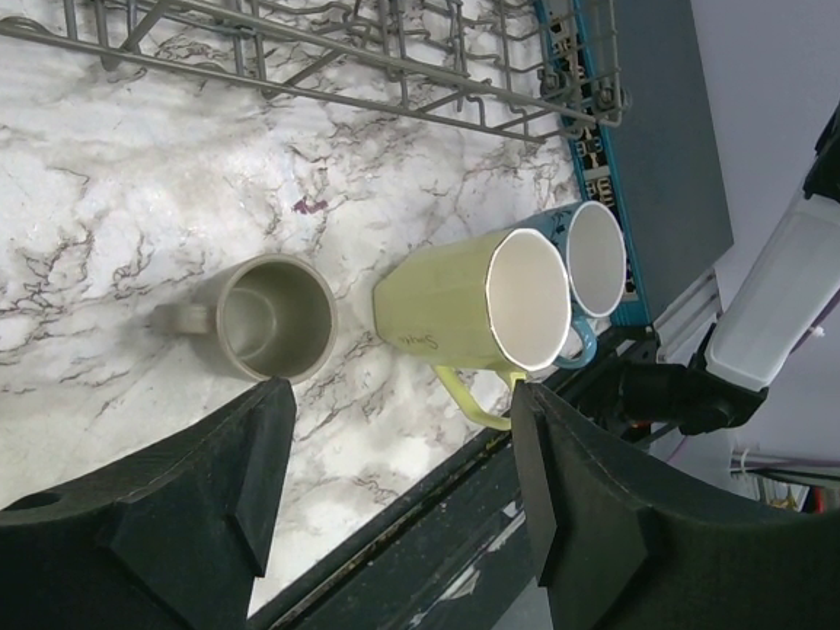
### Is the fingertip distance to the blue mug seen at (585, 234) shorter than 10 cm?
Nope.

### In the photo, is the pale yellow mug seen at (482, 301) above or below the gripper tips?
Above.

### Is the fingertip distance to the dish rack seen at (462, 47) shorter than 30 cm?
Nope.

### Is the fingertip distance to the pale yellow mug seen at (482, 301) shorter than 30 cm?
Yep.

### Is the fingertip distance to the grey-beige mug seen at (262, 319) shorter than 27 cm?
Yep.

